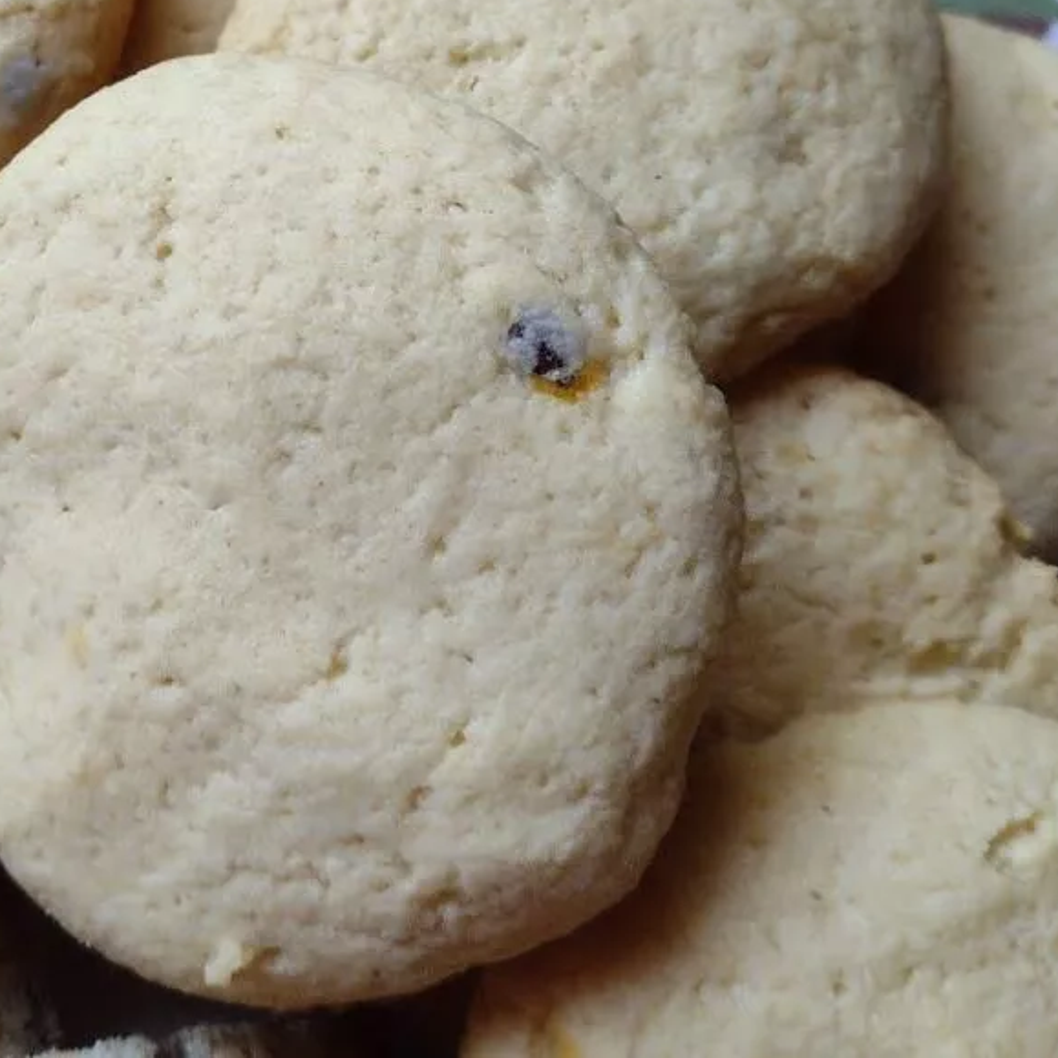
camera range to the cookie at <311, 534> (cm) = 18.0
